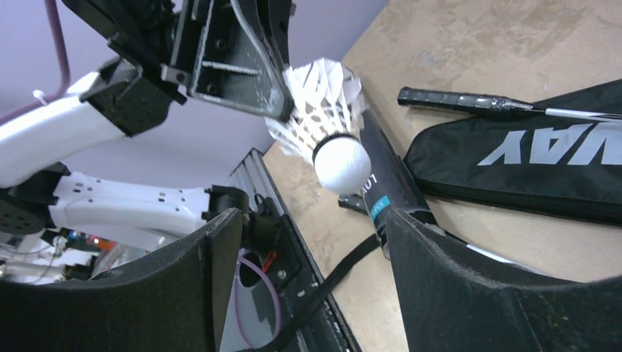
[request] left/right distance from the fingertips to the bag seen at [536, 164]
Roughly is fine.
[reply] right: 23 cm
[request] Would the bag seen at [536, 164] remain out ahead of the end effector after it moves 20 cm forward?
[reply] no
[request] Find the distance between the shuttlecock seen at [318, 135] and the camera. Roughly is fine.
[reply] 16 cm
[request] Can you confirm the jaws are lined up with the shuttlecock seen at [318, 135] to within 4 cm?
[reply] yes
